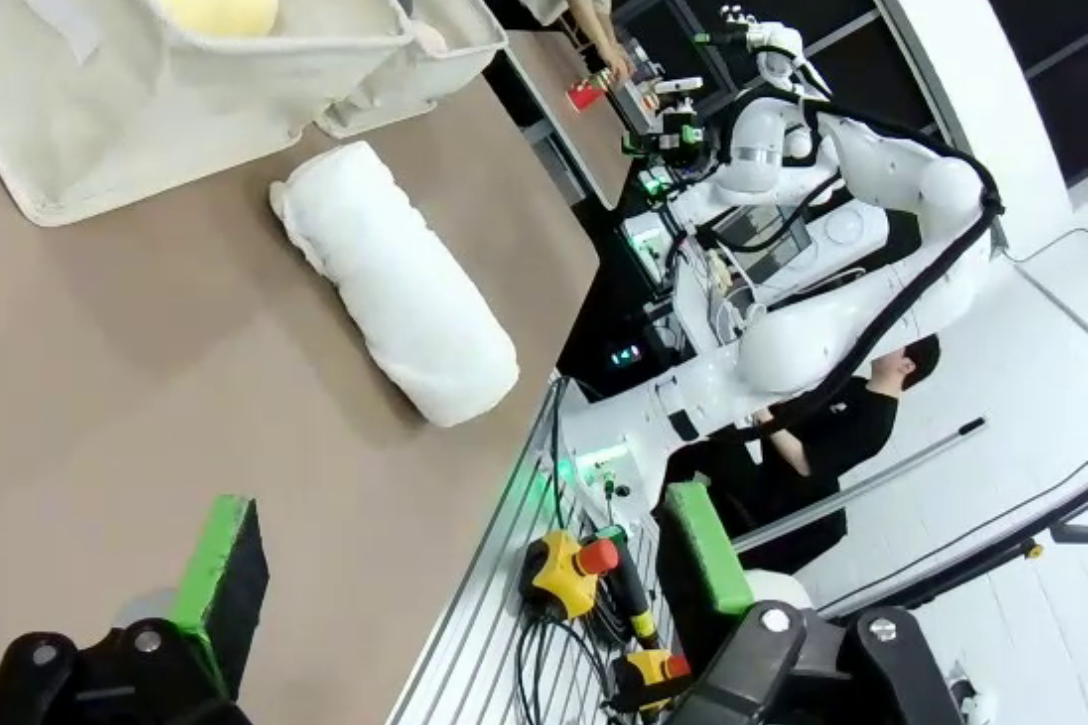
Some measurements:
Q1. Grasp planning: width of the white towel? Reply in plain English.
A1. My estimate is 7.9 cm.

Q2. How long is the white towel please? Reply in plain English.
A2. Looks like 20.3 cm.

Q3. depth from camera for the white towel
Reply in plain English.
A3. I'd estimate 47.6 cm.

